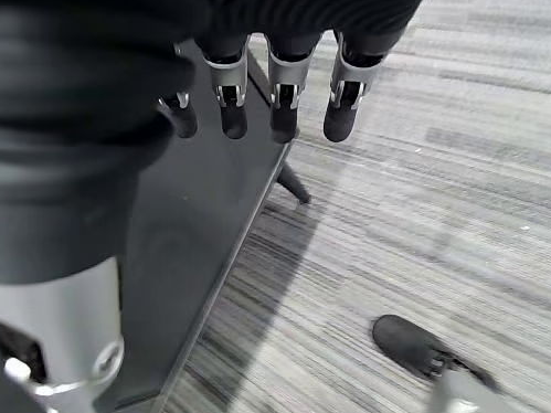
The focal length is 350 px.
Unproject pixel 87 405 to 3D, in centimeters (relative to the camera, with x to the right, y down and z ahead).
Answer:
(-4.4, 4.7, 7.8)

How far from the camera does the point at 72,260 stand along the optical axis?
6.3cm

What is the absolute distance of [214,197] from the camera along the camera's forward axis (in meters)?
0.374

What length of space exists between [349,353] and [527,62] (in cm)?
57.3

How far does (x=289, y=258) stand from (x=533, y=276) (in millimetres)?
374

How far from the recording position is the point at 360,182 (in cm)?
65.9

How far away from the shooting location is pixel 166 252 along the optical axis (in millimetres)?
340

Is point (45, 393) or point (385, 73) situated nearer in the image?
point (45, 393)

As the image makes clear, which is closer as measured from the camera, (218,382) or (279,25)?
(279,25)

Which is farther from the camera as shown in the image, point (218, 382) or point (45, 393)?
point (218, 382)

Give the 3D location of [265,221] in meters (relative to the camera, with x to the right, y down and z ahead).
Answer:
(-0.020, 0.030, 0.710)

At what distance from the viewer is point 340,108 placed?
0.173m

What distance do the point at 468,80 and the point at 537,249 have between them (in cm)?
30.9

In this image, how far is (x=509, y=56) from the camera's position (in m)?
0.629

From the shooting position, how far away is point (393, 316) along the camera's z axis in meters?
0.568

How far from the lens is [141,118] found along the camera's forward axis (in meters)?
0.066

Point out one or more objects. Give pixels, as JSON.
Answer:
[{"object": "striped floor", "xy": [495, 156]}]

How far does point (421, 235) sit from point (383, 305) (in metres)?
0.131
